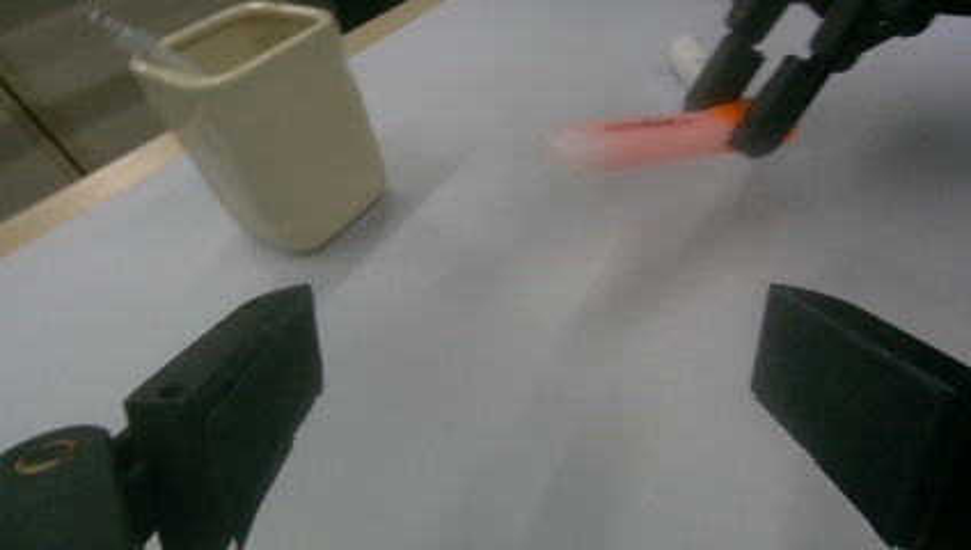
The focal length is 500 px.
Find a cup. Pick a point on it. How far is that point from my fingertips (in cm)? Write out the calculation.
Where the fingertips would meet: pixel (528, 308), depth ≈ 11.4 cm
Cup: pixel (264, 115), depth ≈ 22.4 cm
Ahead = object depth - fingertip depth = 22.4 - 11.4 = 11.0 cm
Right of the fingertips ≈ -11.0 cm
Down from the fingertips ≈ -8.0 cm
Total distance = √(ahead² + right² + down²) = √(11.0² + (-11.0)² + (-8.0)²) = 17.5 cm
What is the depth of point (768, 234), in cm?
25.3
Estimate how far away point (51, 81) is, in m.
1.167
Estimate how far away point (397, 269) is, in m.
0.271
